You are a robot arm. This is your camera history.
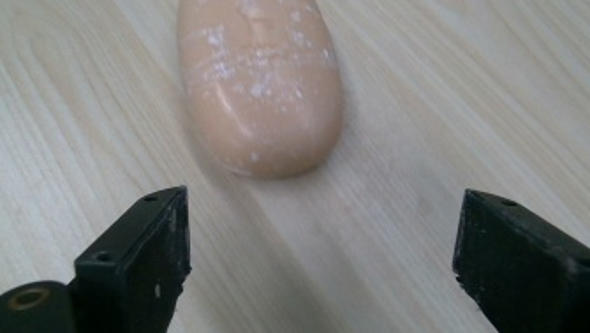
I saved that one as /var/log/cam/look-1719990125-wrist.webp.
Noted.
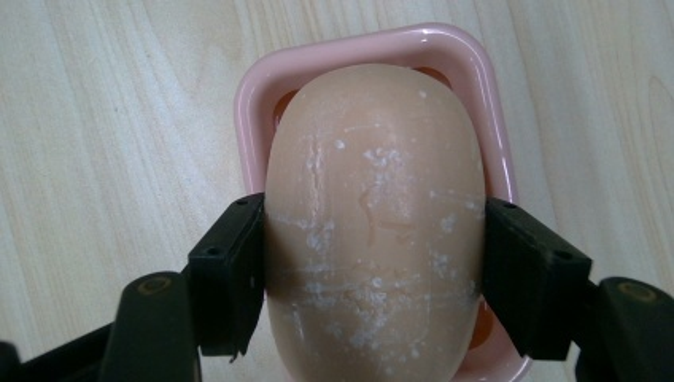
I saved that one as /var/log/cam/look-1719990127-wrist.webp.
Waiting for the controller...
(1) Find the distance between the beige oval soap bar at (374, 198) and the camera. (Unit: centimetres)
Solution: 7.4 centimeters.
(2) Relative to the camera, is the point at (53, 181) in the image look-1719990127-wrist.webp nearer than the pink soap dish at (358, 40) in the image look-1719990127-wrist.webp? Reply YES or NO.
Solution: NO.
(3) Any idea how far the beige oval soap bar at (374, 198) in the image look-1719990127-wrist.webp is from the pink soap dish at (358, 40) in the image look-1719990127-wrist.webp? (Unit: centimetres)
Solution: 6.2 centimeters.
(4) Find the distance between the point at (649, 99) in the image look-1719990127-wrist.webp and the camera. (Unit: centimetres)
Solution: 14.3 centimeters.
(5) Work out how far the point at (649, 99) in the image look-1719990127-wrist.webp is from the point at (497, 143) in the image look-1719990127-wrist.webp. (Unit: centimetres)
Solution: 8.7 centimeters.
